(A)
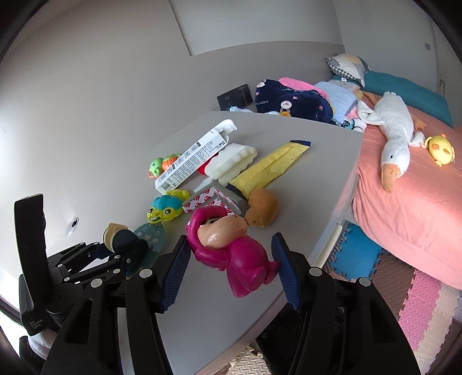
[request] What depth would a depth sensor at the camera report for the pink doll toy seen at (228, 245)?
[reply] About 10 cm.
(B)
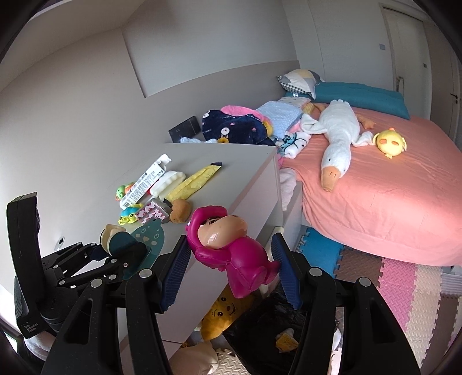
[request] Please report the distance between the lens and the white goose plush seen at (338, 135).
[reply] About 75 cm.
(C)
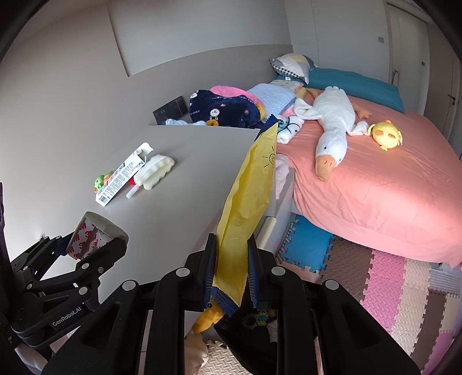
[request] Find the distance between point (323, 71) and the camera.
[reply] About 129 cm.
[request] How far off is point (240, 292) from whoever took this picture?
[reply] About 10 cm.
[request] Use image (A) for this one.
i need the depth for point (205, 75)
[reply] About 50 cm.
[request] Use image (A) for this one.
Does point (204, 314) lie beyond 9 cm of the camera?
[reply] Yep.
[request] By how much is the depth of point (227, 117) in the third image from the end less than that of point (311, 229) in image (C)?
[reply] 50 cm.
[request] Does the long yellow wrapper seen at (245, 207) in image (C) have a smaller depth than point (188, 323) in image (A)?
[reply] Yep.
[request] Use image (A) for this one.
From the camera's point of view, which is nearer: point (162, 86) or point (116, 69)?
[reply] Point (116, 69).
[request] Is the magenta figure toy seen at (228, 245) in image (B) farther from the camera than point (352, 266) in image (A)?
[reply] Nope.
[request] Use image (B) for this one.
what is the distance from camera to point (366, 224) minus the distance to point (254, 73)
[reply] About -46 cm.
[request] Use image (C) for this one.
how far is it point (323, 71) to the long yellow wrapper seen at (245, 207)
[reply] About 193 cm.
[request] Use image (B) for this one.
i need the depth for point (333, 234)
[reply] About 83 cm.
